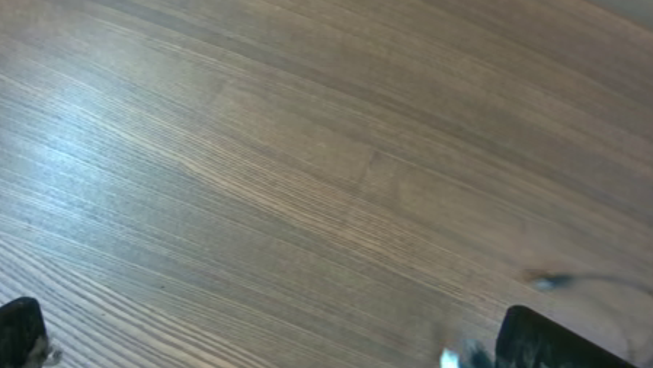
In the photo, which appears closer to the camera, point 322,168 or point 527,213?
point 322,168

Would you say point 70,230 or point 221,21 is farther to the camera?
point 221,21

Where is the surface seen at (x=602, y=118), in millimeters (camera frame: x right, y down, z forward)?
(301, -73, 544)

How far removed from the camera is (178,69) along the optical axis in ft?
1.481

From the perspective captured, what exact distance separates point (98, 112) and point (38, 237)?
0.412 feet

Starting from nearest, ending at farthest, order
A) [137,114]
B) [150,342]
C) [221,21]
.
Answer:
[150,342] → [137,114] → [221,21]

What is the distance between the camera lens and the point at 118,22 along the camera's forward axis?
0.447 m

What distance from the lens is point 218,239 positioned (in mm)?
427

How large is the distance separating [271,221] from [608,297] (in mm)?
343

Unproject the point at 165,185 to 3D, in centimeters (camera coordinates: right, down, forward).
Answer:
(-15.0, 0.1, 42.6)

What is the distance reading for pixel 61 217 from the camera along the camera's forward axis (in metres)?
0.400

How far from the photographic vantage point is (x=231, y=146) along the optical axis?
0.448 metres

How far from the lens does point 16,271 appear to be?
383 mm

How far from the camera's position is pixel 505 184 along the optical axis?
50.2 centimetres

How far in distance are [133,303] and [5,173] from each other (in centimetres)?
16.6

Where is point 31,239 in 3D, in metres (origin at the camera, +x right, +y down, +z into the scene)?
(-0.260, 0.049, 0.391)

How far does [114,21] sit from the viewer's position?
1.466 feet

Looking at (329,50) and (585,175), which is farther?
(585,175)

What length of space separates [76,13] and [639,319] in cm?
63.7

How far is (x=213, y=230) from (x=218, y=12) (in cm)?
22.6

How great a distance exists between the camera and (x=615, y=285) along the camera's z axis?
505 mm

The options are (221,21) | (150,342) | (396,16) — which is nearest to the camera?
(150,342)

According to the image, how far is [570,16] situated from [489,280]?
326mm
